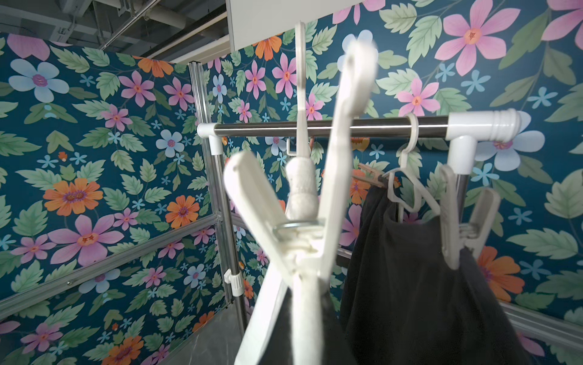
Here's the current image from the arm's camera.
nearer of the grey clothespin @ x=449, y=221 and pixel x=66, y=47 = the grey clothespin @ x=449, y=221
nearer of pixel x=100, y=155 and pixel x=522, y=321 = pixel x=522, y=321
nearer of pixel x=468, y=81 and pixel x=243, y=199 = pixel x=243, y=199
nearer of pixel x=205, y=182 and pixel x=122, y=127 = pixel x=122, y=127
